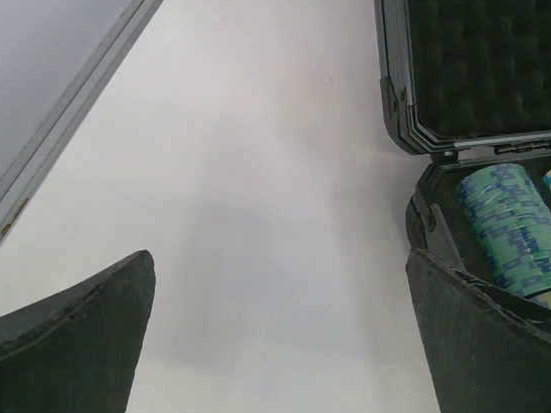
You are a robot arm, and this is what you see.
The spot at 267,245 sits 27 cm from the camera.
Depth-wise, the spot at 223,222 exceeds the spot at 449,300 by 17 cm.
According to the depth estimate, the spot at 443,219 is 22 cm from the camera.
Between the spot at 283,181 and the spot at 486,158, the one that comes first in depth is the spot at 486,158.
